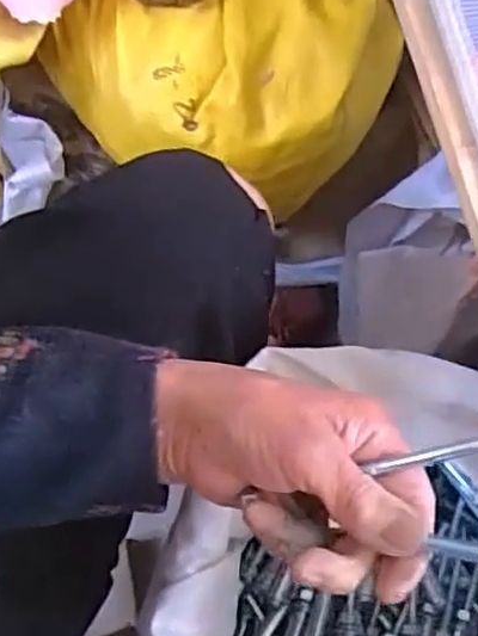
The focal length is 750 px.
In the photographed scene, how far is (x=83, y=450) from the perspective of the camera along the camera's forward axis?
1.198ft

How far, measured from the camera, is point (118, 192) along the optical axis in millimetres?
433

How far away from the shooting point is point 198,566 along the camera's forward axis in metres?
0.437

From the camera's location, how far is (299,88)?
1.675ft

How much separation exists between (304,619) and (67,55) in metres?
0.434

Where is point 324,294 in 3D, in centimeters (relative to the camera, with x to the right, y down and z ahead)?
(10.5, -3.1, 91.0)

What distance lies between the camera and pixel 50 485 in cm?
37.7

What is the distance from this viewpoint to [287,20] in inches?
19.97

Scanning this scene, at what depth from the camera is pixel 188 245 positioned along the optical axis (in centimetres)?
44.1

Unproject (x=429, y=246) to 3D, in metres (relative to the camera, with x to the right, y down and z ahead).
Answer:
(0.171, -0.065, 0.660)

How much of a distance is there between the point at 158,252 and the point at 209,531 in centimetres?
16.3

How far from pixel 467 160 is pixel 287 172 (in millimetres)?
198

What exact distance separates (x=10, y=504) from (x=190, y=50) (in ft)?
1.043

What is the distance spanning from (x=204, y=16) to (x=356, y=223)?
0.220m

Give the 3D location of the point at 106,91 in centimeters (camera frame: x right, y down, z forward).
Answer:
(-9.6, -16.7, 55.4)

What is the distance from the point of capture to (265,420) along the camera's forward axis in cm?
31.3

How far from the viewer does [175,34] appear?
1.723ft
